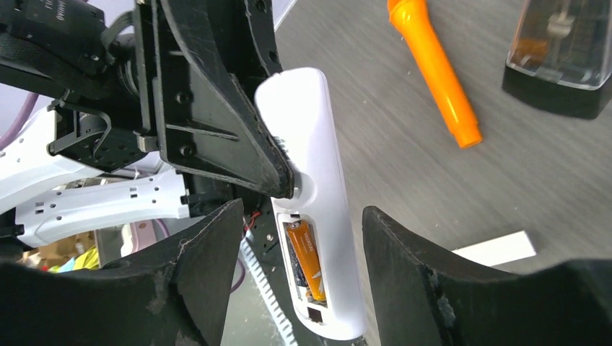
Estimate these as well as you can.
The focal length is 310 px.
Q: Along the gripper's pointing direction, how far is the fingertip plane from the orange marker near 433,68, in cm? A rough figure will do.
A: 26 cm
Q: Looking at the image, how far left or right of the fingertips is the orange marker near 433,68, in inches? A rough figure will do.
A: 6 in to the right
